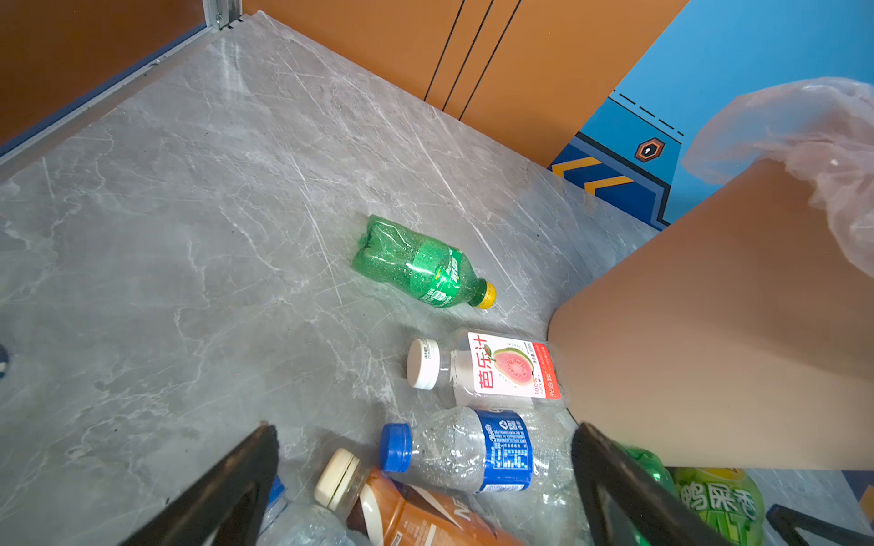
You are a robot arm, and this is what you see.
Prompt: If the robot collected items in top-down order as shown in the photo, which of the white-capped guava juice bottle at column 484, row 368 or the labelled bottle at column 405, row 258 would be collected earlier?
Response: the labelled bottle

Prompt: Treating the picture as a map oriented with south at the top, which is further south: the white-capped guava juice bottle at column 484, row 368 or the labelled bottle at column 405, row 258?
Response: the labelled bottle

